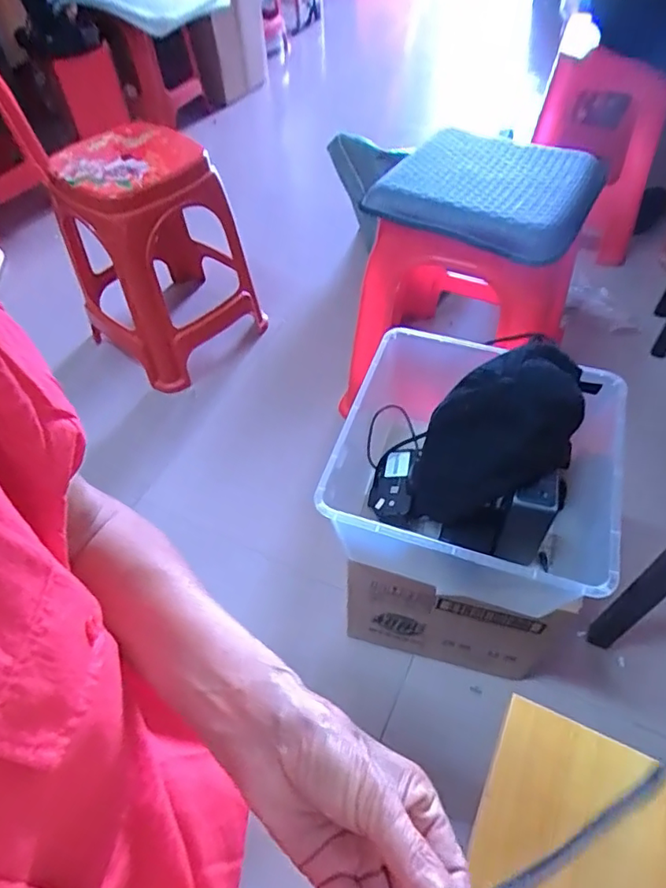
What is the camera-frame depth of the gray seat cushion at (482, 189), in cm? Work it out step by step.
Edge pixels: (384, 174), (576, 238)
Actual size across the line of sight: about 32.3 cm
Size in the image = sqrt((576 - 384)^2 + (238 - 174)^2) = 202 px
Focal length: about 550 px
Depth = focal length * actual size / size in the image = 550 * 32.3 / 202 = 87.9 cm
